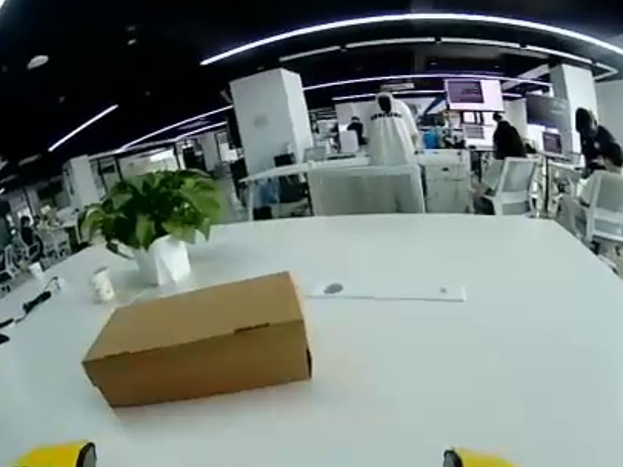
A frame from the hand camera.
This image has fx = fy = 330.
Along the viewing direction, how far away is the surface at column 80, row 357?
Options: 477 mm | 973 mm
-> 477 mm
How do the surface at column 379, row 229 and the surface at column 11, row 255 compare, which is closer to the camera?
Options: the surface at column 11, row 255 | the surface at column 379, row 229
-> the surface at column 379, row 229
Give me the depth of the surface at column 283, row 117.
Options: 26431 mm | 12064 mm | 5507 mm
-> 5507 mm
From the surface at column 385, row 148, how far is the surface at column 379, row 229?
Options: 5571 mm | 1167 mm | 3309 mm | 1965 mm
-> 1965 mm
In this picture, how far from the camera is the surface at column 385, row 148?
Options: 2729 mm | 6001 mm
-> 2729 mm
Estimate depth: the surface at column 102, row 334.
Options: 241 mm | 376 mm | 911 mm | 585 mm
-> 376 mm
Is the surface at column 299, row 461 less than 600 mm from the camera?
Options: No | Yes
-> Yes
